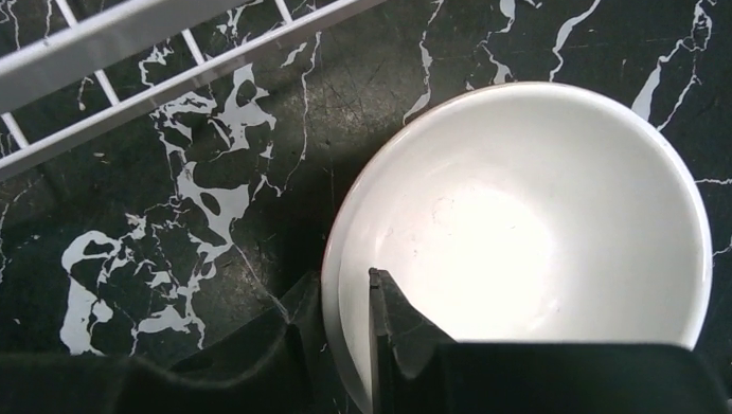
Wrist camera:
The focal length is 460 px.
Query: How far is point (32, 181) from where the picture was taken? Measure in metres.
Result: Roughly 0.166 metres.
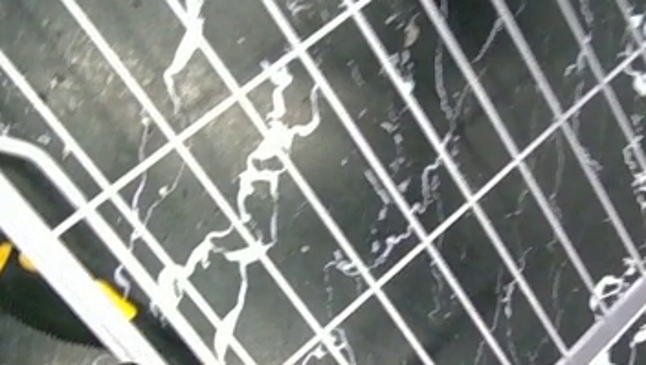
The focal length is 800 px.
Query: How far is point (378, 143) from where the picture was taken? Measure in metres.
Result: Roughly 0.342 metres.
